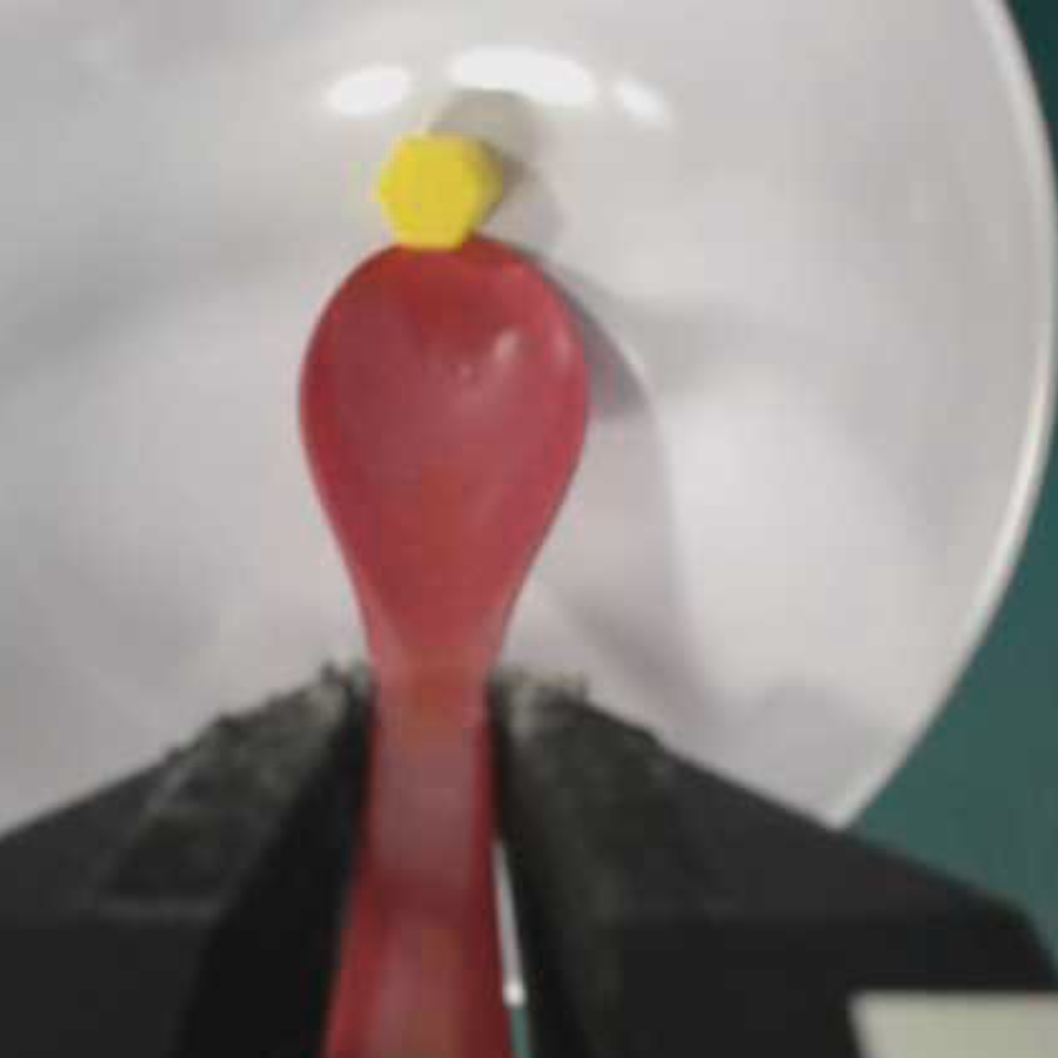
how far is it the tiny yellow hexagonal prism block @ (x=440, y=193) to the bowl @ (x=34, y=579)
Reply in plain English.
Roughly 7.2 centimetres.

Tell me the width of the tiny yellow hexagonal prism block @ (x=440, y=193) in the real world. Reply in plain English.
My estimate is 1.6 centimetres.

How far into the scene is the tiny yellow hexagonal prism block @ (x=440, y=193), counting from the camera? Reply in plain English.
Maybe 20.0 centimetres.

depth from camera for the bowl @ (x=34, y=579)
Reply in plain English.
I'd estimate 21.4 centimetres.

